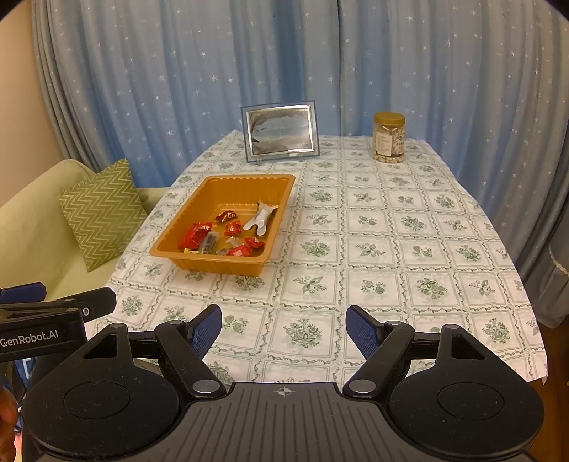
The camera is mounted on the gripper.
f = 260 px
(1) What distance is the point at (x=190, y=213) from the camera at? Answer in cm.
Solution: 52.2 centimetres
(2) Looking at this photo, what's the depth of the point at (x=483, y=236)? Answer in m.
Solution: 0.450 metres
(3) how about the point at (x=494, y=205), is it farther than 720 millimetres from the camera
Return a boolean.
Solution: True
